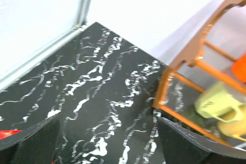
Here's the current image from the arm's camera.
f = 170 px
To be level with the yellow-green mug near (215, 108), the gripper must still advance 188 millimeters.
With respect to the fingers, the yellow-green mug near (215, 108) is located on the right.
